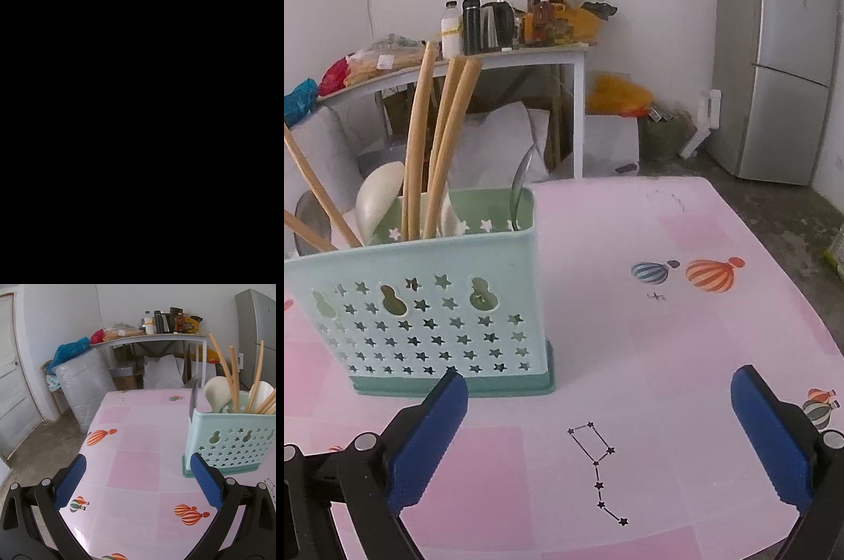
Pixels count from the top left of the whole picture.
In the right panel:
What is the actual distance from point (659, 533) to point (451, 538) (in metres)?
0.133

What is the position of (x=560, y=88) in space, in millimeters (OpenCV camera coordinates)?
(-44, -1066, 1618)

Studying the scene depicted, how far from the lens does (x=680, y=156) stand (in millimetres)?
2001

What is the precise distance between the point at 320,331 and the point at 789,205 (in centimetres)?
200.6

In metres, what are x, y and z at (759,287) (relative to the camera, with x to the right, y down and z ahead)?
(0.223, 0.008, 0.331)

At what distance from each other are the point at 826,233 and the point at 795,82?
0.896 metres

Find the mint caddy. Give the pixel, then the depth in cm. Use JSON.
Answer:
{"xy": [424, 314], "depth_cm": 18.9}

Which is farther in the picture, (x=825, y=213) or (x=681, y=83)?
(x=681, y=83)

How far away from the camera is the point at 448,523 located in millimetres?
162

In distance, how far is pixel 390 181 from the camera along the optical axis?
0.213 meters

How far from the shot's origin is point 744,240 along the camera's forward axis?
410 millimetres

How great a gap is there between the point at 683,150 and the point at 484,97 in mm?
1340

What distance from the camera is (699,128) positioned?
1.937m

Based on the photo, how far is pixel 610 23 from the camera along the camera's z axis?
1.639 metres

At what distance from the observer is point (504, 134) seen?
1.466 metres

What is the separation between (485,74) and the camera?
1.676m

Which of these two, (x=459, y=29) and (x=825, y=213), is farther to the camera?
(x=825, y=213)

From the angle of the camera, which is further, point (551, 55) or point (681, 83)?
point (681, 83)
